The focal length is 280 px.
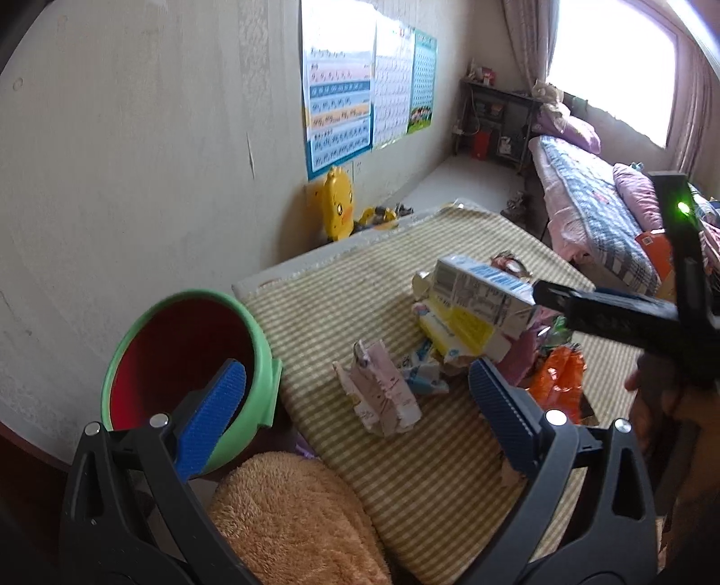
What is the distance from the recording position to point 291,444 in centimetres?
24.4

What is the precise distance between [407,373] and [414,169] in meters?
1.50

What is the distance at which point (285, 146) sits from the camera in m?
0.62

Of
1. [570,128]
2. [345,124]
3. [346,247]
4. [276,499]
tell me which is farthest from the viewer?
[570,128]

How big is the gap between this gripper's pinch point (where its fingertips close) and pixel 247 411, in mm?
152

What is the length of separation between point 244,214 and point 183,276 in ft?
0.67

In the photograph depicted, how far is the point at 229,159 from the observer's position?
1.627ft

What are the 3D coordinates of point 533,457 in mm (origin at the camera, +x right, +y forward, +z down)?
(52, 57, 51)

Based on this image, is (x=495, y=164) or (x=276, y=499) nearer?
(x=276, y=499)

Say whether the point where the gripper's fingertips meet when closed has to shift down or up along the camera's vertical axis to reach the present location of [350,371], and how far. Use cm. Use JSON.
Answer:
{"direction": "down", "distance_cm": 5.4}

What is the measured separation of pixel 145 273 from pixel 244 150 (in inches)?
12.98

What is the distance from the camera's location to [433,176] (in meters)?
1.79

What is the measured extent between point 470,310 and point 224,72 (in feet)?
1.90

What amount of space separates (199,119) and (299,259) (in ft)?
1.11

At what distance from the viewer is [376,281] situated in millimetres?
392

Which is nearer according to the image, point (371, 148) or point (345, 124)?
point (345, 124)

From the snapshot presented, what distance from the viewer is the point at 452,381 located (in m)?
0.28

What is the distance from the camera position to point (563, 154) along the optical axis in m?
1.05

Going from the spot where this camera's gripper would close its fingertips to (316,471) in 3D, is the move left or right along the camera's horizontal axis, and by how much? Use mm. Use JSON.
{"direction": "left", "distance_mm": 35}

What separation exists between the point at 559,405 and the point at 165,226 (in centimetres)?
62.9

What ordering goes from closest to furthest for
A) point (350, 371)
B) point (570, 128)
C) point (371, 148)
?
point (350, 371) → point (371, 148) → point (570, 128)

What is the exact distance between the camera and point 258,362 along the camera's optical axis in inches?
9.98

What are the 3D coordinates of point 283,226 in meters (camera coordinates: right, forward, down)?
(-0.208, 0.746, -0.158)

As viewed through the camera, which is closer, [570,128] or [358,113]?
[358,113]

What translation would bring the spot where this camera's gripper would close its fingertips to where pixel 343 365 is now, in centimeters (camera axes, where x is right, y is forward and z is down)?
(-1.6, 16.2, 5.6)

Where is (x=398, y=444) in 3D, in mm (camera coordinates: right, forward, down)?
(39, 232, 156)

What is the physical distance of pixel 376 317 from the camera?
34.4cm
